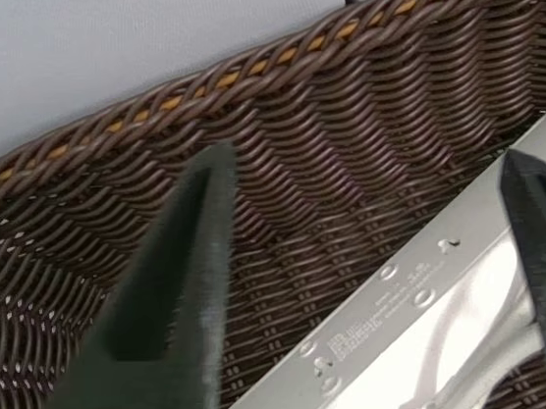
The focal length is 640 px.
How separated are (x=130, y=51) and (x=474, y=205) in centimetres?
13.7

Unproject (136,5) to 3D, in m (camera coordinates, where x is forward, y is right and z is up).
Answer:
(0.183, -0.039, 0.057)

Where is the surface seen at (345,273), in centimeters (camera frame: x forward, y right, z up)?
(28.0, 3.2, -3.0)

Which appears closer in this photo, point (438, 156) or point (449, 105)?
point (449, 105)

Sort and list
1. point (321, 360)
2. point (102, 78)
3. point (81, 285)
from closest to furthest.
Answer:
point (102, 78), point (321, 360), point (81, 285)

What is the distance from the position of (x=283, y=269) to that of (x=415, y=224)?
63 millimetres

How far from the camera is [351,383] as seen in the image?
21.1cm

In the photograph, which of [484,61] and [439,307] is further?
[484,61]

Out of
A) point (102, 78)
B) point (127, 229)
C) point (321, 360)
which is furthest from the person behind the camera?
point (127, 229)

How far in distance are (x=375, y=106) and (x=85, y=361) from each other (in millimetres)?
175

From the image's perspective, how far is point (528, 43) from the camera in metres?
0.235

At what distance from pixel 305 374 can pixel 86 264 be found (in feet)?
0.332

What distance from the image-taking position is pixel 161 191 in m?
0.242

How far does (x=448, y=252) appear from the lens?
0.227 meters

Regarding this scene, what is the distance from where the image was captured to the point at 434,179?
285 mm

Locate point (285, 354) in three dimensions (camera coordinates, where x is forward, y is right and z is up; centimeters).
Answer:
(27.4, 0.6, -6.4)

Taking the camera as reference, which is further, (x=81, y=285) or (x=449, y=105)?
(x=81, y=285)

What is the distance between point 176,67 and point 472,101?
12.3 cm

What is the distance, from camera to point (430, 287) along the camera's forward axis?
219mm

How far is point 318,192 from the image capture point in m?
0.273

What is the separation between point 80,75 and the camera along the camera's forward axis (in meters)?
0.202

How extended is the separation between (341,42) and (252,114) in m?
0.039

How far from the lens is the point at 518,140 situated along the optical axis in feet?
0.834
